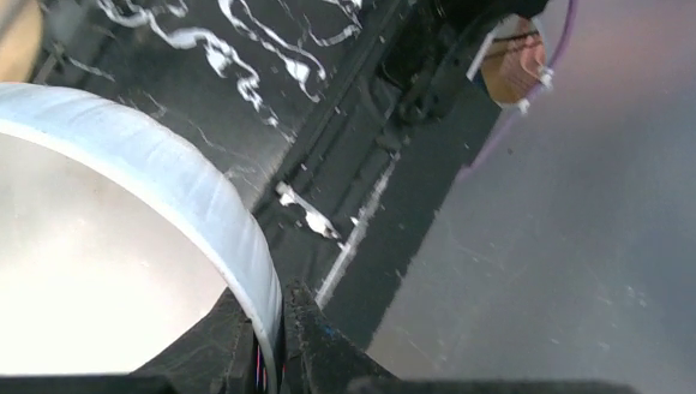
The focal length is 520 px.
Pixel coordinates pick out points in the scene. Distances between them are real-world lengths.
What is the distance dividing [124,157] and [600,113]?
524 millimetres

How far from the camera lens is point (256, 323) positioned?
0.101m

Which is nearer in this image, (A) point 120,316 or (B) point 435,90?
(A) point 120,316

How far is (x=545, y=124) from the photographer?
19.65 inches

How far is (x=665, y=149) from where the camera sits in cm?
56.3

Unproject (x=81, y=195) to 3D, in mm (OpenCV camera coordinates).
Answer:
(-79, -1, 144)

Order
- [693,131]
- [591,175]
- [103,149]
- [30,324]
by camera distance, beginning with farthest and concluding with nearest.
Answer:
[693,131] > [591,175] > [30,324] > [103,149]

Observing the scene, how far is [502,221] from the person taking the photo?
46.7cm

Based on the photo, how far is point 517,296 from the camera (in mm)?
467

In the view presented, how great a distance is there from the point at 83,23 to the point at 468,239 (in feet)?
1.113

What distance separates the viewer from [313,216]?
394 millimetres

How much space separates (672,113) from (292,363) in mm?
602

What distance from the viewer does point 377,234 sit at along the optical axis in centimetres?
41.4

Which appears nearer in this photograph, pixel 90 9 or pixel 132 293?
pixel 132 293

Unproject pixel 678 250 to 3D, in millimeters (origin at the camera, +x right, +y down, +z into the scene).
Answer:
(326, 54, 557)

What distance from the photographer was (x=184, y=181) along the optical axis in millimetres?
98

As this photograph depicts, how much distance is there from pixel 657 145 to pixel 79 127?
0.586 meters

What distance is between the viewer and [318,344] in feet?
0.298

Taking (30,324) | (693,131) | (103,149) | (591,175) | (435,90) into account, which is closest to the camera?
(103,149)

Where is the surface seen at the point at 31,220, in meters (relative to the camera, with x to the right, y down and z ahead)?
(-0.092, 0.007, 0.140)

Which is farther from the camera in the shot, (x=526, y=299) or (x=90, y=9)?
(x=526, y=299)

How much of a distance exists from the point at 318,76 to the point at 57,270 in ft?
0.966

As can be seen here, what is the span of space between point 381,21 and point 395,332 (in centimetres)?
25.1
